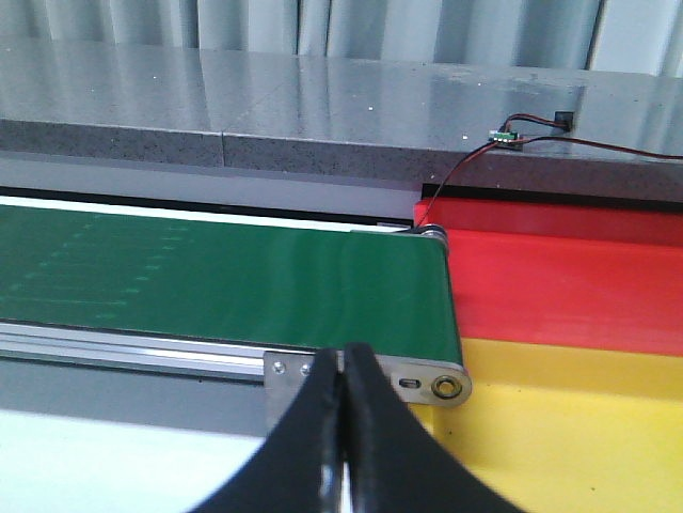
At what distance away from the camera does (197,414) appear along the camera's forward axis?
0.34 meters

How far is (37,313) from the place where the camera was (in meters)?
0.31

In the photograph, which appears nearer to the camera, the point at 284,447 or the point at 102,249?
the point at 284,447

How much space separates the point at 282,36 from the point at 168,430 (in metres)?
0.92

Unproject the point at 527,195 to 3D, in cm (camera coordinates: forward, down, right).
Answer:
(56.4, -5.3, 20.3)

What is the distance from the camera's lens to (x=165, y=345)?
299 mm

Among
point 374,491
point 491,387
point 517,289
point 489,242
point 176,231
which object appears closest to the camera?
point 374,491

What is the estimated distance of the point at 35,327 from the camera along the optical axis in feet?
1.00

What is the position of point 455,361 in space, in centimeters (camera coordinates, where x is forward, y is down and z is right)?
(28.6, 6.4, 6.4)

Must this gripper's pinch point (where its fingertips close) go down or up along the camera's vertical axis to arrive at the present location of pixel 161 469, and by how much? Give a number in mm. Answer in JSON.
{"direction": "down", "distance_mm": 96}

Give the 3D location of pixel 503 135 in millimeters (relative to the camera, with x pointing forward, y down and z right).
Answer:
(547, -113, 171)

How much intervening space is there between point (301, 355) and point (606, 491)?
186 millimetres

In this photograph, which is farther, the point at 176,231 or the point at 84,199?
the point at 84,199

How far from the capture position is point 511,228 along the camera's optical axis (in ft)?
1.89

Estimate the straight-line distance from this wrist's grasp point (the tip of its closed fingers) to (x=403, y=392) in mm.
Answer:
185

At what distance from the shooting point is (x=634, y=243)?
566mm

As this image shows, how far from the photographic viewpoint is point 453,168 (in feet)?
1.80

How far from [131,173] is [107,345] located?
1.152ft

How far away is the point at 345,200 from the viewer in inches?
23.48

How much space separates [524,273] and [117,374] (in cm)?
36.3

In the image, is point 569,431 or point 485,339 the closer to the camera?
point 569,431

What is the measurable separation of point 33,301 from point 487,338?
0.29m

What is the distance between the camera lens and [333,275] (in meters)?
0.36

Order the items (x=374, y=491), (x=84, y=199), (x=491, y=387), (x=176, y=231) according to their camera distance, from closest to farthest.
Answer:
1. (x=374, y=491)
2. (x=491, y=387)
3. (x=176, y=231)
4. (x=84, y=199)

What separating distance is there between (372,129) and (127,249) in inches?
12.51

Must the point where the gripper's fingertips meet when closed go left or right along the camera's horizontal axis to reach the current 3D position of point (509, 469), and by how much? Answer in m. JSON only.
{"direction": "right", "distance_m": 0.096}

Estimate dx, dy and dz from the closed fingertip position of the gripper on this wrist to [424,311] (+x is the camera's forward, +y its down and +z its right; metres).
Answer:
(0.211, 0.010, 0.051)
